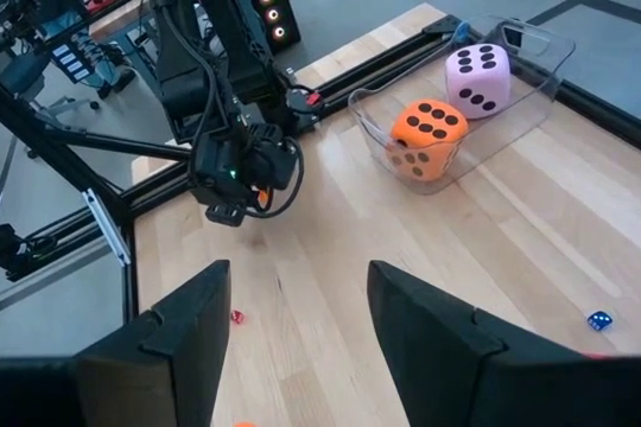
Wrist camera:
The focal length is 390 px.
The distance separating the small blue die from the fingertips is seventeen inches.
